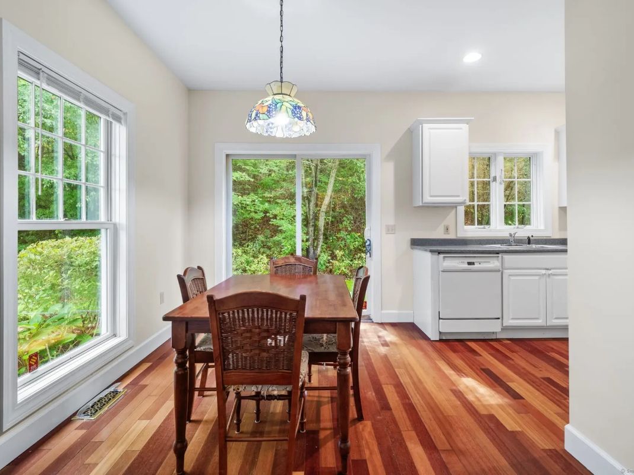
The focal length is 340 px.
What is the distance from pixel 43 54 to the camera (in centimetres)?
187

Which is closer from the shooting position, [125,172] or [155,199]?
[125,172]

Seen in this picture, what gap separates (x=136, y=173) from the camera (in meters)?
2.85

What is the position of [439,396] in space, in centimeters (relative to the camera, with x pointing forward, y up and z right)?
(225, -106, 82)

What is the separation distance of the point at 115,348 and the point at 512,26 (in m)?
4.00

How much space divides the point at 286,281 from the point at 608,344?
184 cm

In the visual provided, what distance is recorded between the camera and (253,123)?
200 centimetres

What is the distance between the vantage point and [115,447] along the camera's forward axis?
5.71 ft

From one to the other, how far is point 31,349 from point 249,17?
8.69 feet

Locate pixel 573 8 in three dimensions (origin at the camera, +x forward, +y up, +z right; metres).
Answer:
(1.61, 1.10, 1.23)

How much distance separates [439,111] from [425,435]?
3482mm

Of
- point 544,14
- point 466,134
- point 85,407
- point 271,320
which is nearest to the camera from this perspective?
point 271,320

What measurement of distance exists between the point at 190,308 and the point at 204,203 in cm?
259

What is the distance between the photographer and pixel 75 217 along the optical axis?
228 cm

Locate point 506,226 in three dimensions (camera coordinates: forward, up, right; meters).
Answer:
(4.06, 0.13, 2.28)

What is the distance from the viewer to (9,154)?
5.45 feet

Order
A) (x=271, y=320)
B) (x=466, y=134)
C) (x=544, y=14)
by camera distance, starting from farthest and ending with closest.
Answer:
1. (x=466, y=134)
2. (x=544, y=14)
3. (x=271, y=320)

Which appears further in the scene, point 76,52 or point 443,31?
point 443,31

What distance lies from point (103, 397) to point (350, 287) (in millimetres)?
2821

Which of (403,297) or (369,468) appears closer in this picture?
(369,468)

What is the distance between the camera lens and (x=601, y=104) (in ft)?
4.79

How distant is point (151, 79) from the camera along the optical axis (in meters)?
3.13

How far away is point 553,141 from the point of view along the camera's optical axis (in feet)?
13.1
